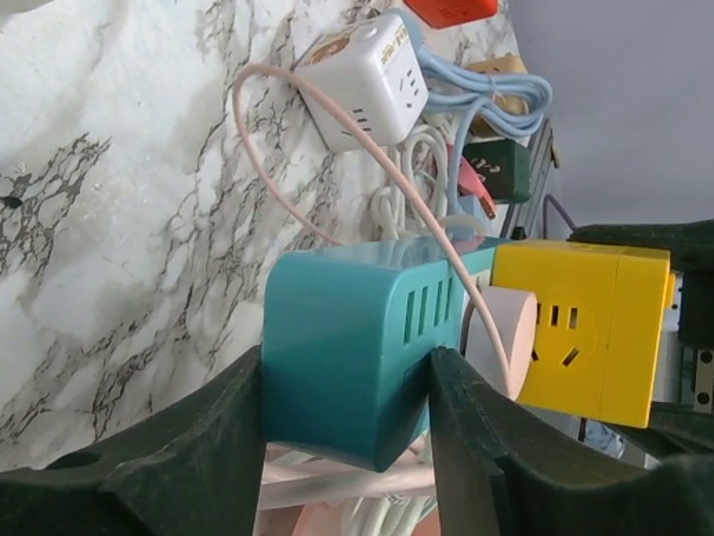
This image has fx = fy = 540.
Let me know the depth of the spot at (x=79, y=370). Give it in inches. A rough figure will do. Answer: 9
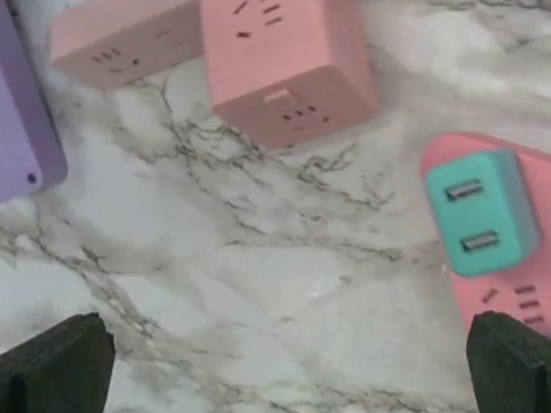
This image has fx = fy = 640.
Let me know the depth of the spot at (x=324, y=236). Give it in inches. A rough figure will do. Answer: 13
